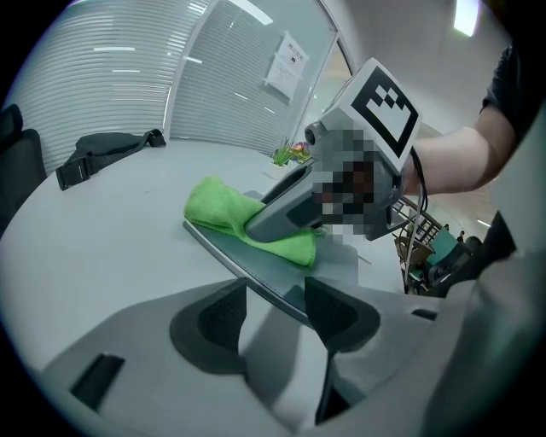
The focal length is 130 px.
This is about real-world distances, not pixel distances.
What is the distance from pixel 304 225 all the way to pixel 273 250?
43 millimetres

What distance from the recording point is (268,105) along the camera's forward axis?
2.554ft

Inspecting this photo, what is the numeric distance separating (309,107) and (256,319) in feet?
5.080

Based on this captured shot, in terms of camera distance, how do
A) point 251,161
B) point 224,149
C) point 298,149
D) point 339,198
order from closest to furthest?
1. point 339,198
2. point 298,149
3. point 251,161
4. point 224,149

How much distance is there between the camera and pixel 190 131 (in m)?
0.566

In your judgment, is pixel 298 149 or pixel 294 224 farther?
pixel 298 149

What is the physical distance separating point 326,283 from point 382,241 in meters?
0.360

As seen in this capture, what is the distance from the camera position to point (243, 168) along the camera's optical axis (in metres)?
0.404

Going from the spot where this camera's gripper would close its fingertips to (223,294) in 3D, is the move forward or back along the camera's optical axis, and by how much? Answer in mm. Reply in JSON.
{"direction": "back", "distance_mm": 61}

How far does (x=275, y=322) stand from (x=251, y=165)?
487mm

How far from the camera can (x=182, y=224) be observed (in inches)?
5.34

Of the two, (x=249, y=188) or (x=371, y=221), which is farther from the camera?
(x=249, y=188)

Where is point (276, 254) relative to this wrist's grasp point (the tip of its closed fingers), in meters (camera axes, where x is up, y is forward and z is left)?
(0.012, 0.027, 0.005)

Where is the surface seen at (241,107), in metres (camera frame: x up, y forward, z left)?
(0.707, 0.668, 0.214)

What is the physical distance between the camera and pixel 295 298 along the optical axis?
9.6cm

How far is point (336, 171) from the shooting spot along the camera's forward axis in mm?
98

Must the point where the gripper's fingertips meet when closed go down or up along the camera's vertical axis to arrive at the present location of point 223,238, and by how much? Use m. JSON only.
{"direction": "up", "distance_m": 0.031}

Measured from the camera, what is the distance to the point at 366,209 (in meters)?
0.102

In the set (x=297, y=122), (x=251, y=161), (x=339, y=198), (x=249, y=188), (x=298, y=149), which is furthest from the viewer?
(x=297, y=122)

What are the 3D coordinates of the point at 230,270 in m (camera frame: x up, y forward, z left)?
(-0.052, 0.113, 0.041)

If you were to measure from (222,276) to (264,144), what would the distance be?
3.654 feet

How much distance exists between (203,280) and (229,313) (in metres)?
0.063

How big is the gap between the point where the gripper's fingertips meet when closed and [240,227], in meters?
0.064

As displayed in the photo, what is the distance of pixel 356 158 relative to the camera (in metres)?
0.088

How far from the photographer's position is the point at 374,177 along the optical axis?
0.088 m

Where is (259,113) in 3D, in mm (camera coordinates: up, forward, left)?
(746, 785, 104)
